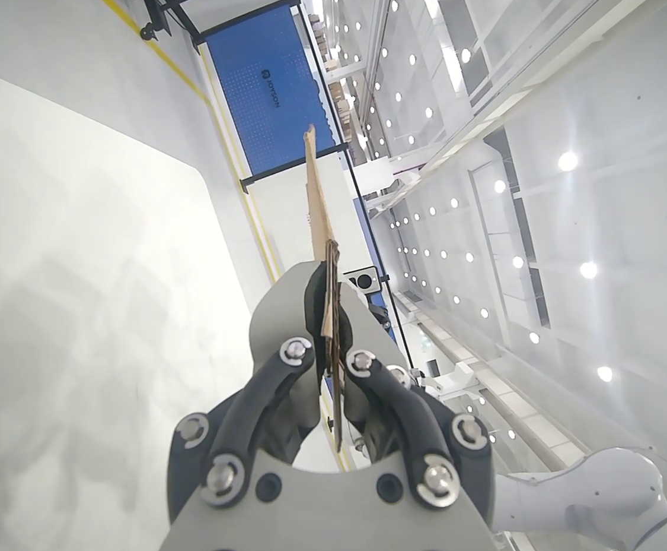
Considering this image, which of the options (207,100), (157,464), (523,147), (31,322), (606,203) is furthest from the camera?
(523,147)

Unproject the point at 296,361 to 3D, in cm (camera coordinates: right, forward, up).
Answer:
(-1.1, 8.5, -2.6)

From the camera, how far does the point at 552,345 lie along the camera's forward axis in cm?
451.1

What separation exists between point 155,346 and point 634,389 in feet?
17.187

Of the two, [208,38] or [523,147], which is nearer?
[208,38]

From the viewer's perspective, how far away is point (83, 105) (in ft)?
3.667

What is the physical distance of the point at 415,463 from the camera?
0.059 metres

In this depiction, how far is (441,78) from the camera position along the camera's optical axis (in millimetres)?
4648

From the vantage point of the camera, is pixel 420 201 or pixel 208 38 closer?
pixel 208 38

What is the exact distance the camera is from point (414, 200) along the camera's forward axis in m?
7.328

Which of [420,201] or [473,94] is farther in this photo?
[420,201]

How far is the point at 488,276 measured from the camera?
5.514 metres

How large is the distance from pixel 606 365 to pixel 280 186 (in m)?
4.878

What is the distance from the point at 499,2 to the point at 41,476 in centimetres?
541.5

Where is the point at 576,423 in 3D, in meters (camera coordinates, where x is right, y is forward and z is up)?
(3.836, 4.133, -2.319)

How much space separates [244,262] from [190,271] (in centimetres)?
212.1

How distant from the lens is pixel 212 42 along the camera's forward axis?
2.919 meters

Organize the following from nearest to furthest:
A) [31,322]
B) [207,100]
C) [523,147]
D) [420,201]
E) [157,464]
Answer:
[31,322] → [157,464] → [207,100] → [523,147] → [420,201]

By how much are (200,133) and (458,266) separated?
575.0 centimetres

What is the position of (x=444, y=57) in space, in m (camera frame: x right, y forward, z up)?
(1.745, 4.429, 3.431)

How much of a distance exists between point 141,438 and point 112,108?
1661 mm

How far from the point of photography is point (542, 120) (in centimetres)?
369.6

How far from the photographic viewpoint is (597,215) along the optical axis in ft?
10.924
